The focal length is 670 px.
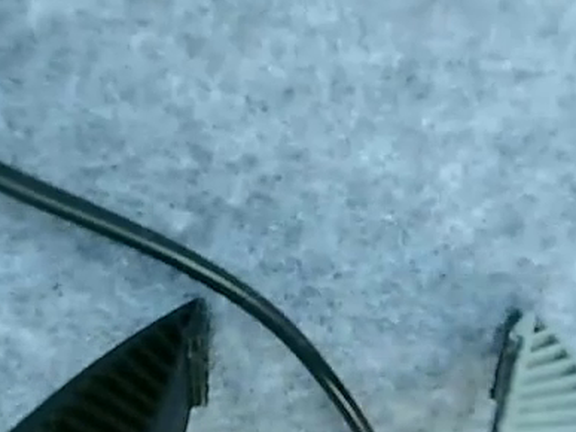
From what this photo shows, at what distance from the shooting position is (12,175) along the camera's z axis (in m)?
0.093

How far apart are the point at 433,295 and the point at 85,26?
2.69 inches

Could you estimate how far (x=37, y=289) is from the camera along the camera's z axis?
0.351 ft

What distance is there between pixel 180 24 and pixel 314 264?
42 millimetres

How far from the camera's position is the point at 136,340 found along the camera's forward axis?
108 mm

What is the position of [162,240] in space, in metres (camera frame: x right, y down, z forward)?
(-0.019, 0.004, 0.101)

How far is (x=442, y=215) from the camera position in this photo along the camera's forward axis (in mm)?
106

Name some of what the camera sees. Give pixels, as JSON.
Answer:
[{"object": "thin black cable", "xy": [72, 209]}]

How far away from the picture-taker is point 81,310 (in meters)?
0.110

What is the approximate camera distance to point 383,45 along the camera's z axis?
0.308 feet

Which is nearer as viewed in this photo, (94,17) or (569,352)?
(94,17)

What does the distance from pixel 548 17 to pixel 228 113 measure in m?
0.045

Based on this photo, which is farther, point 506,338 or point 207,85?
point 506,338

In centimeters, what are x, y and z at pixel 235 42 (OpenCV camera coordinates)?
(-0.7, -2.4, 9.2)

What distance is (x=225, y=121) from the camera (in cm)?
9.6

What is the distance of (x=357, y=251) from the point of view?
108 mm

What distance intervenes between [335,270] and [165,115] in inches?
1.45
